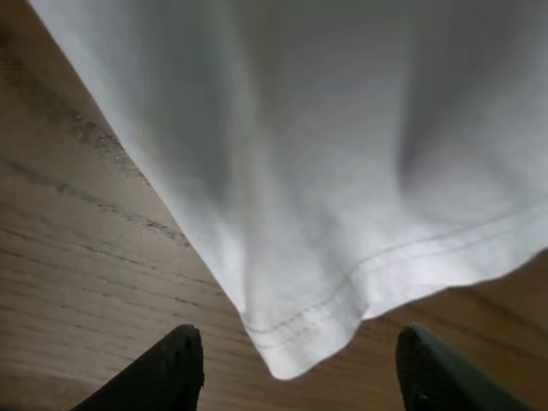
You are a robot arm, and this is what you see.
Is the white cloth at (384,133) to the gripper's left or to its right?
Right
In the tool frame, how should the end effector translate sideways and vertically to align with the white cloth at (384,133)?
24 mm right and 41 mm up
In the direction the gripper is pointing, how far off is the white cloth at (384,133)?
39 mm
